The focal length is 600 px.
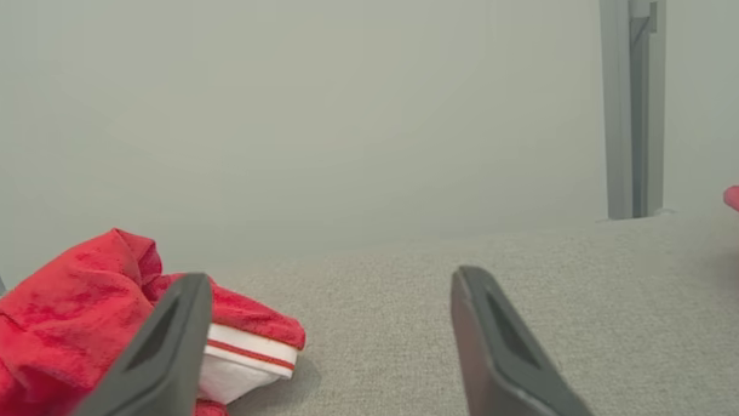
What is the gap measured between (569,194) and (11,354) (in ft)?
2.263

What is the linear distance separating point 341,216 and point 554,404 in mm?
759

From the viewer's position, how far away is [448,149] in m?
0.785

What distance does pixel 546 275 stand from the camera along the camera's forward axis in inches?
16.73

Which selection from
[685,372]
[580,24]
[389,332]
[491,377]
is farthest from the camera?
[580,24]

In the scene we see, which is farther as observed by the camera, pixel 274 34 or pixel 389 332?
pixel 274 34

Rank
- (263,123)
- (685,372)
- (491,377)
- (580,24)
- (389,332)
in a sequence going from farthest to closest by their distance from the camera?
1. (263,123)
2. (580,24)
3. (389,332)
4. (685,372)
5. (491,377)

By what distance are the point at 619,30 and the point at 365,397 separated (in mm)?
574

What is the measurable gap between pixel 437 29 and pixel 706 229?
1.295ft

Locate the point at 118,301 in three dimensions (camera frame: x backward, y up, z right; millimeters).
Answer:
(-257, -41, -112)

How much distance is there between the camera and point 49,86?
0.810 metres

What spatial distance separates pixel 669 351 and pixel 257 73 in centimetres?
59.6

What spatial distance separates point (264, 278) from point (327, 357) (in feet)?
0.509

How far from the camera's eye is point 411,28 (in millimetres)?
737

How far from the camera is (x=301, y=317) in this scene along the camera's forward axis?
42.0cm

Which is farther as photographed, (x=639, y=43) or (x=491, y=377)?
(x=639, y=43)

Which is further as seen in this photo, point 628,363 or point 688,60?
point 688,60

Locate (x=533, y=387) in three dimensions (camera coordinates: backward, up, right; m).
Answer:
(-0.081, -0.024, 0.022)

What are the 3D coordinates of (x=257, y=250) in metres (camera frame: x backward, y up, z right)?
(-0.870, -0.062, -0.166)

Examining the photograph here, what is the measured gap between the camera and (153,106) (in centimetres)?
80.5

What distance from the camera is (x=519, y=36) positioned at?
2.392ft

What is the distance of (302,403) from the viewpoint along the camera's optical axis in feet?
1.078

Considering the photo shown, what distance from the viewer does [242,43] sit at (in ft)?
2.504
